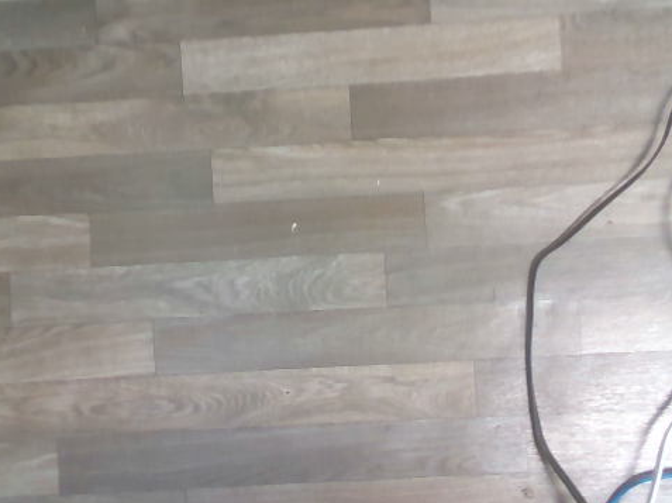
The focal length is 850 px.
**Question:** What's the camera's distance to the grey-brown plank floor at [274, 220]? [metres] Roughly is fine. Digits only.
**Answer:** 0.98

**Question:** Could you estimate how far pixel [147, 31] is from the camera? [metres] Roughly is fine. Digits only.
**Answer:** 0.99

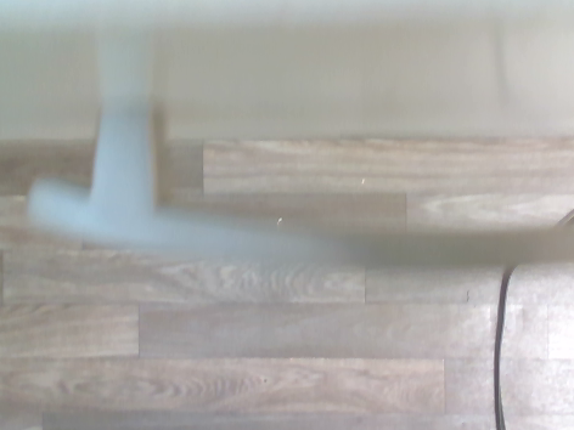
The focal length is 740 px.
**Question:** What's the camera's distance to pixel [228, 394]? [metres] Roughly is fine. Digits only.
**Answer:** 0.90

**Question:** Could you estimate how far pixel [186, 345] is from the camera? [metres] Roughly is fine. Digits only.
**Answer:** 0.90

